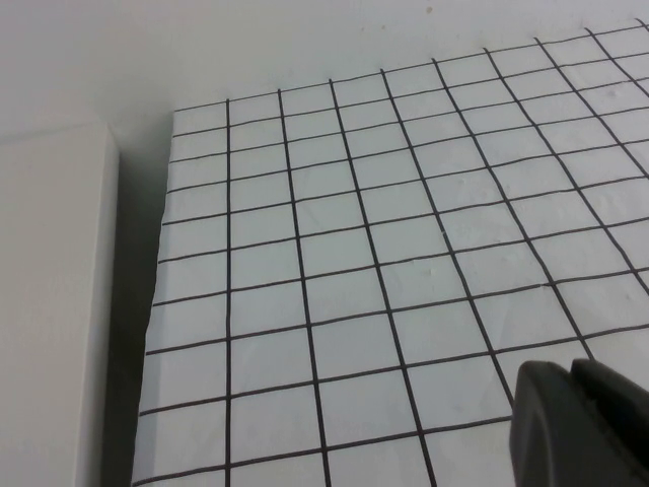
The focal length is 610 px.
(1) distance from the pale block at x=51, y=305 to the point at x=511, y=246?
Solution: Approx. 30.6 centimeters
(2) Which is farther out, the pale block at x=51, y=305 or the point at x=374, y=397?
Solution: The pale block at x=51, y=305
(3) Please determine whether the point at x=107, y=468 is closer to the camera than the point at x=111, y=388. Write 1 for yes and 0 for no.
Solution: 1
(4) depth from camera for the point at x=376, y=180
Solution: Approx. 46.1 centimeters
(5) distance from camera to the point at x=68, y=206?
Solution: Approx. 49.4 centimeters
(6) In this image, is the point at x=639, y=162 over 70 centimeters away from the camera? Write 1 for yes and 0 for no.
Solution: 0
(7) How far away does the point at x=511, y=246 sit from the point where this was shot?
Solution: Approx. 39.2 centimeters
